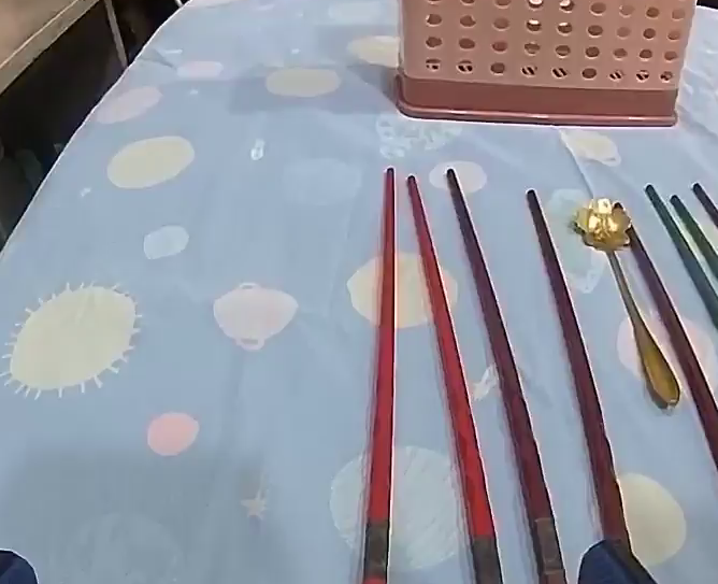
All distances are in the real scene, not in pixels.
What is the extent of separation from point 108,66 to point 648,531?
2.593 ft

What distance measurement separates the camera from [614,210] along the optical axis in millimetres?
306

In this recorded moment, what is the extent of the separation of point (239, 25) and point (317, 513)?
0.449 m

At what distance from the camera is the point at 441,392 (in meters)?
0.242

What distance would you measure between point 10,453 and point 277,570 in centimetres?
12.0

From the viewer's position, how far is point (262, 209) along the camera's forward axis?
0.329m

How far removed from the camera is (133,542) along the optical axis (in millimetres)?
200

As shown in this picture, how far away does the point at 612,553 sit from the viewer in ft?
0.335

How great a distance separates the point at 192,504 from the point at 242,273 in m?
0.117

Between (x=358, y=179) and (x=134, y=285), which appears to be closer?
(x=134, y=285)

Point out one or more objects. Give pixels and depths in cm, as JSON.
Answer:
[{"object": "tablecloth", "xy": [192, 325], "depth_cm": 27.2}, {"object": "gold spoon", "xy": [623, 293], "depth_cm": 27.7}, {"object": "pink perforated utensil holder", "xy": [536, 1], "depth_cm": 34.2}]

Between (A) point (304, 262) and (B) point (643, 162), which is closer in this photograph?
(A) point (304, 262)

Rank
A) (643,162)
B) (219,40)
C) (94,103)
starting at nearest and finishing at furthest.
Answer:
(643,162)
(219,40)
(94,103)

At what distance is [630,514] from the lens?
201 mm

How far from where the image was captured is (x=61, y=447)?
22.9cm

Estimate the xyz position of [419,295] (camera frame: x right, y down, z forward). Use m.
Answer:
(0.026, 0.001, 0.280)

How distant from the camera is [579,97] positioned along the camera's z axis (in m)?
0.377

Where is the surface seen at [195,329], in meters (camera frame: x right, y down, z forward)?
(-0.068, 0.015, 0.271)
